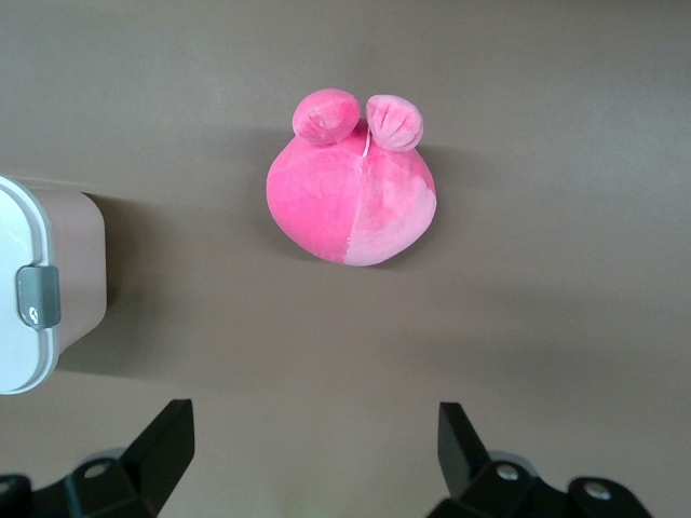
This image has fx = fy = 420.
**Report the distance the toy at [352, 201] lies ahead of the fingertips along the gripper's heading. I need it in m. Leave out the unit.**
0.246

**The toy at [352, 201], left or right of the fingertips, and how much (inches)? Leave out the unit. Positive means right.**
+0.7

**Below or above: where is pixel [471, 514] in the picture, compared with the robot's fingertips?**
below

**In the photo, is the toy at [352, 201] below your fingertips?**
no

